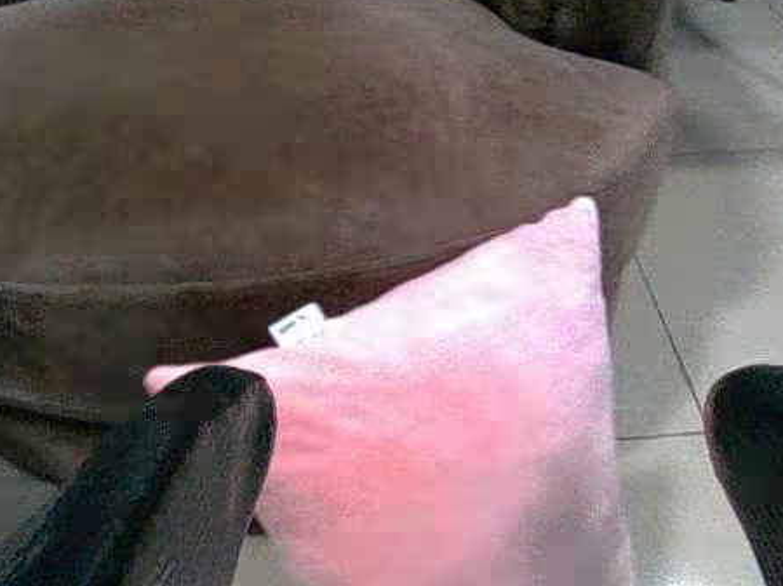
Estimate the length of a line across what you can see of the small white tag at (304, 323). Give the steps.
Real span ≈ 3.3 cm
Endpoints: (274, 341), (324, 313)
Apparent span = √((324 − 274)² + (341 − 313)²) = 57 px
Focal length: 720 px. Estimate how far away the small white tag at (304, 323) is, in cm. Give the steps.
Depth = focal length × real span / apparent span = 720 × 3.3 / 57 = 41.7 cm
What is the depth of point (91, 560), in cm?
5.9
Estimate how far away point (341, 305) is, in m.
0.467
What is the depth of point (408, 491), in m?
0.412
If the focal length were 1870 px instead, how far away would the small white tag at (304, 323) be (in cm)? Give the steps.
Depth = focal length × real span / apparent span = 1870 × 3.3 / 57 = 108.3 cm
